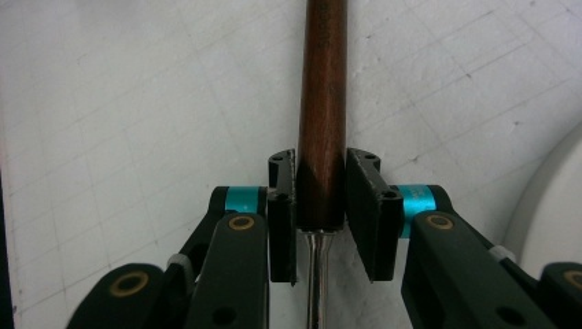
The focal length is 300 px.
the dark wooden handle at (323, 117) depth	9.2 centimetres
viewer distance to the point at (28, 277)	13.5 centimetres
point-to-point distance the point at (125, 239)–the dark wooden handle at (323, 117)	10.1 centimetres
